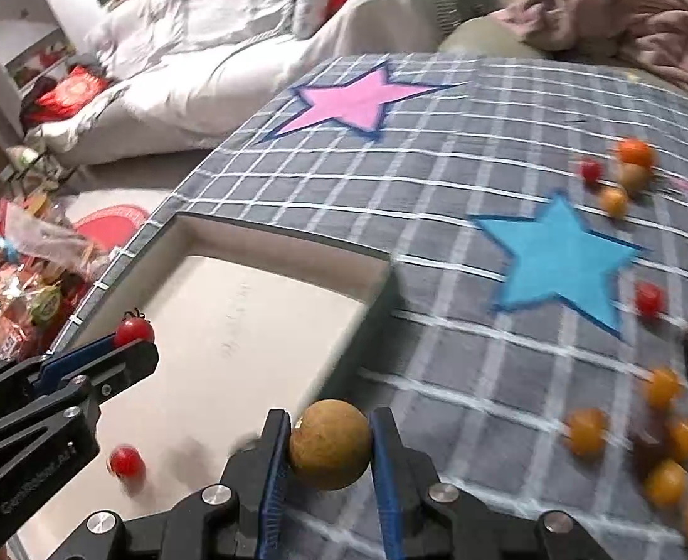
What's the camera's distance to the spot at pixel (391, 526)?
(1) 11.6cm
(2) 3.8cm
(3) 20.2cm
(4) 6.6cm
4
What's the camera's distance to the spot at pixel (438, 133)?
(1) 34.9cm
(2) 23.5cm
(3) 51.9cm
1
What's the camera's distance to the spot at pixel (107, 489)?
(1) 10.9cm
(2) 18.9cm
2
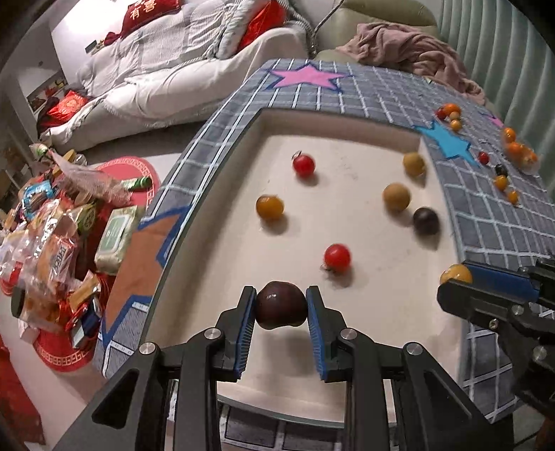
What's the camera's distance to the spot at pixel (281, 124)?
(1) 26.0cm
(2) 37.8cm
1
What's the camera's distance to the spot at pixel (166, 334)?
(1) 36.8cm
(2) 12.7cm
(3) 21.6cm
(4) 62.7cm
2
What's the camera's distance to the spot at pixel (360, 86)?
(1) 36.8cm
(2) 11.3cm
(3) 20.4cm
1
